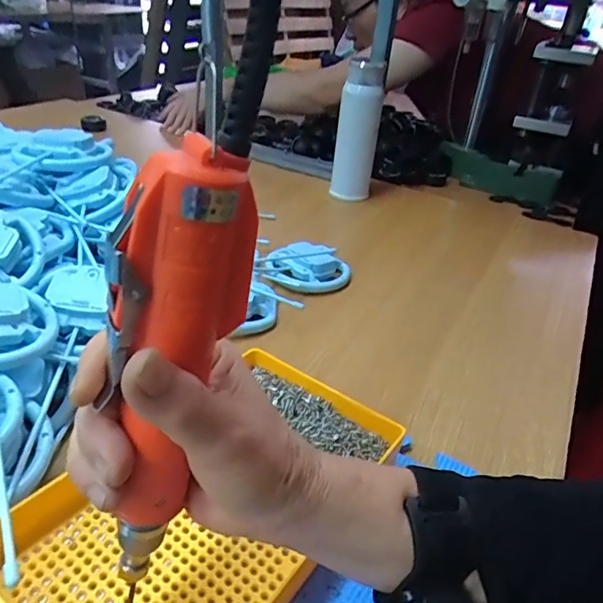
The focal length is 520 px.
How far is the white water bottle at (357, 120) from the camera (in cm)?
86.7
